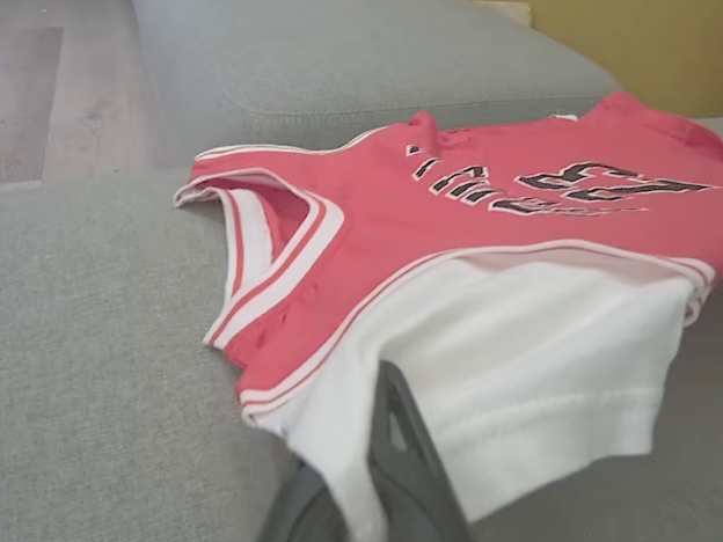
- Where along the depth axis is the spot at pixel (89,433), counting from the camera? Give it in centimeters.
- That's 19.8 centimeters.
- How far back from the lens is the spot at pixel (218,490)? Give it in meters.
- The camera is 0.183 meters from the spot at pixel (218,490).
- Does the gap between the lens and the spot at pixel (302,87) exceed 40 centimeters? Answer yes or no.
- Yes
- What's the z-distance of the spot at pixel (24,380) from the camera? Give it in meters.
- That's 0.217 meters.
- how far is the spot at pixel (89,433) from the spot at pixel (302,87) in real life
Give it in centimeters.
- Roughly 50.0 centimeters.
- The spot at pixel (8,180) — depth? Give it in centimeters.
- The depth is 112.8 centimeters.
